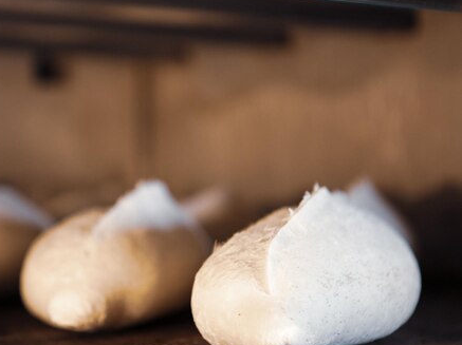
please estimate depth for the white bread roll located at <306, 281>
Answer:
around 50.3 cm
